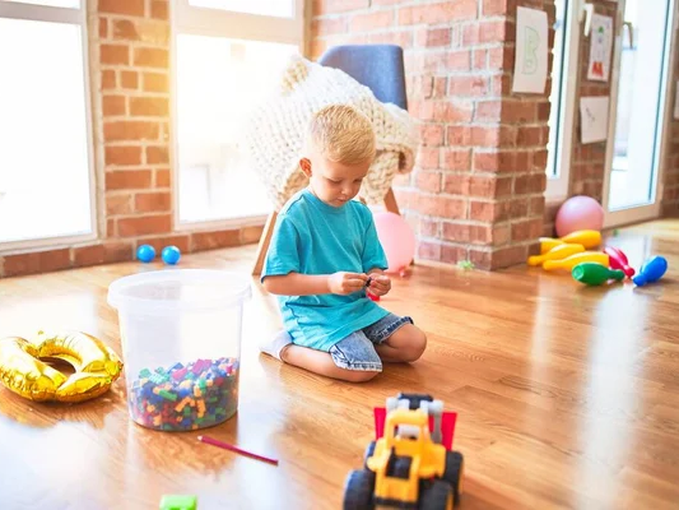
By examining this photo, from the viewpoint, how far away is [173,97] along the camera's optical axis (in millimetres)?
2752

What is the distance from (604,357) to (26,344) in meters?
1.31

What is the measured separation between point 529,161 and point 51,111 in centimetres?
176

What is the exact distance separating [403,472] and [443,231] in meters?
1.92

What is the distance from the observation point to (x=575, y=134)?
348 centimetres

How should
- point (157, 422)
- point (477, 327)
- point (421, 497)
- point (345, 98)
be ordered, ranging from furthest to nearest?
point (345, 98) > point (477, 327) > point (157, 422) > point (421, 497)

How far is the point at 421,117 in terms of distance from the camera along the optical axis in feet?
9.23

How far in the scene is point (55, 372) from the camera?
1382 mm

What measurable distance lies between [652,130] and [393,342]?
3.23 meters

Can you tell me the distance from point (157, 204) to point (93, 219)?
25cm

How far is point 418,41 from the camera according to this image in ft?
9.20

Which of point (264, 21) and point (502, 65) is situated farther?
point (264, 21)

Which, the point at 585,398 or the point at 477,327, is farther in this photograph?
the point at 477,327

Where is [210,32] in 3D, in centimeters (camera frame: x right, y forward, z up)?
(-51, 284, 87)

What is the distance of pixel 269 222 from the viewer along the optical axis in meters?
2.53

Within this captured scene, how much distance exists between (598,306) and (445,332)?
0.57 metres

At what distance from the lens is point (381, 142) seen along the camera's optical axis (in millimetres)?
2367

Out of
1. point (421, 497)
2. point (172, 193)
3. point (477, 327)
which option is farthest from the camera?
point (172, 193)

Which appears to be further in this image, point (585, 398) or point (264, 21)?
point (264, 21)

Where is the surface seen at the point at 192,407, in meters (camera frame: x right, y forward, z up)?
(-0.26, 1.27, -0.27)

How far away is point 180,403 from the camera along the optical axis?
4.12ft

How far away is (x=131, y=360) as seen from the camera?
1286 mm

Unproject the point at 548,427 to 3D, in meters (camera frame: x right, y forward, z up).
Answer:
(0.38, 1.31, -0.31)
